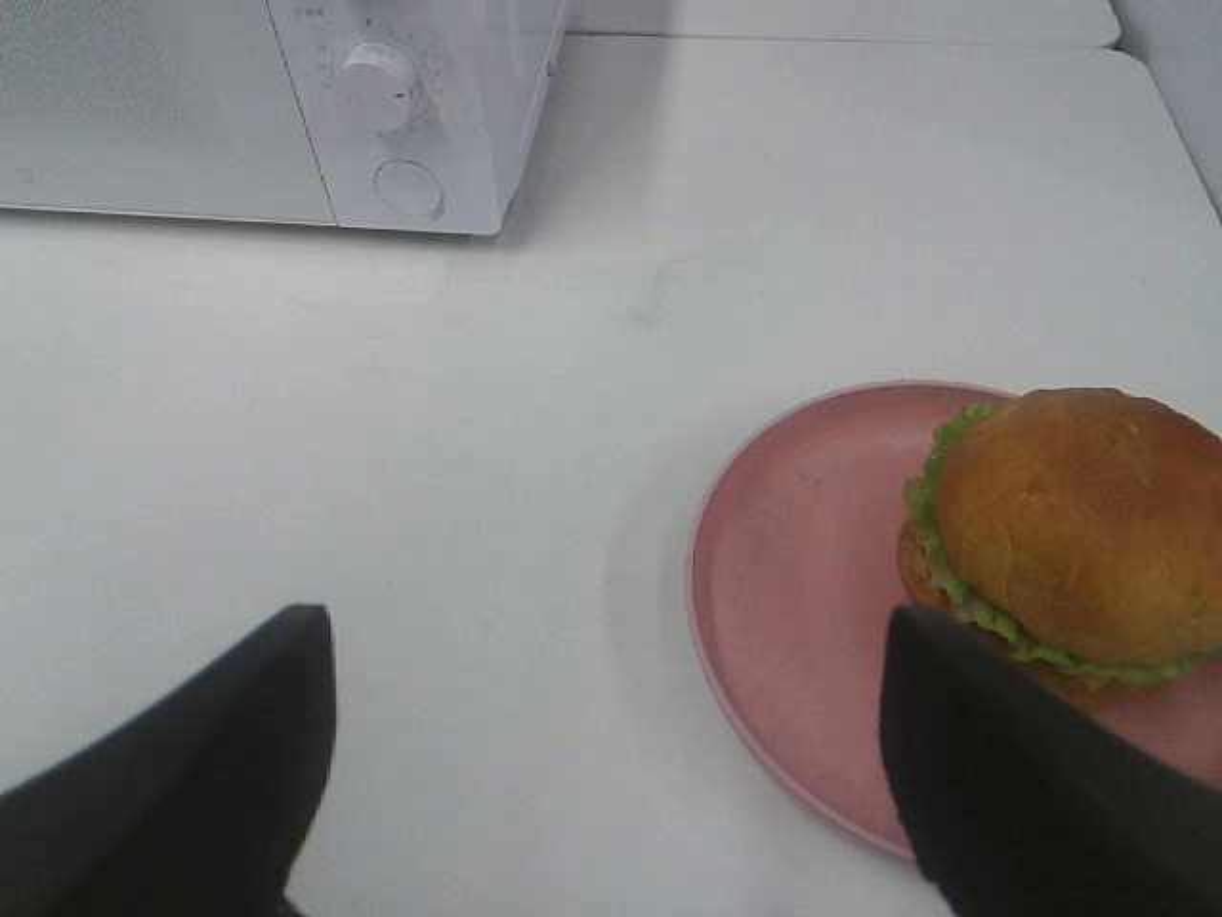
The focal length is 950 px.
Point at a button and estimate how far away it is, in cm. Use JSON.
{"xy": [409, 186], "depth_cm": 50.5}
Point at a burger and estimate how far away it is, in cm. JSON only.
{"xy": [1074, 526], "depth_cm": 30.9}
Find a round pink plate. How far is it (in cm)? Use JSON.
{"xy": [802, 574], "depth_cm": 39.5}
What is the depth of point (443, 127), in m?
0.47
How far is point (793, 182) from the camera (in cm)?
57.2
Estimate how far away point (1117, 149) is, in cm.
58.5
